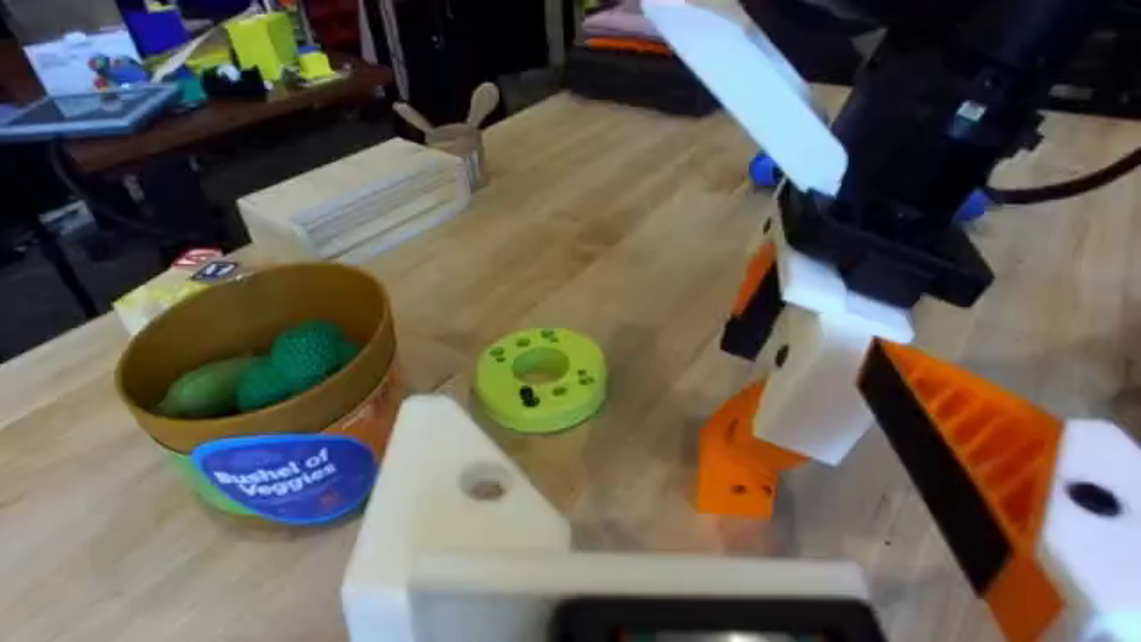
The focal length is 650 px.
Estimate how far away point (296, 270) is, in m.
0.402
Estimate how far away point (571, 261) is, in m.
0.576
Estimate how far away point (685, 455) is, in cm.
38.6
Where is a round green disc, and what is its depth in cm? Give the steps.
Pixel: (541, 368)
Edge pixels: (476, 380), (605, 380)
Size in pixels = 605 − 476 = 129 px
True size ≈ 8.4 cm
Depth = focal length × true size / size in pixels = 650 × 8.4 / 129 = 42.3 cm
